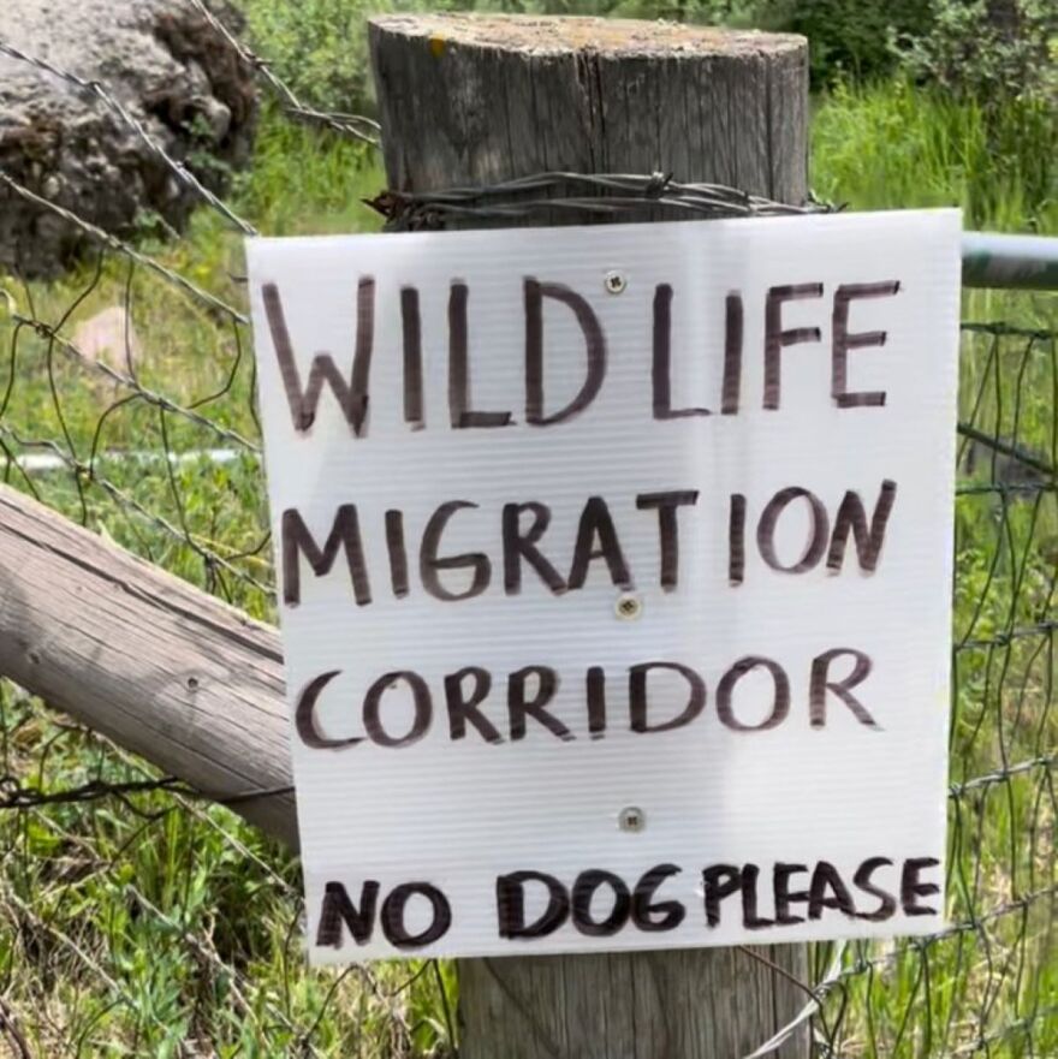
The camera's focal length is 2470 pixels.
> Check whether the weathered wood post top at [601, 129] measures more than 13 cm from side to side.
(A) Yes
(B) No
(A)
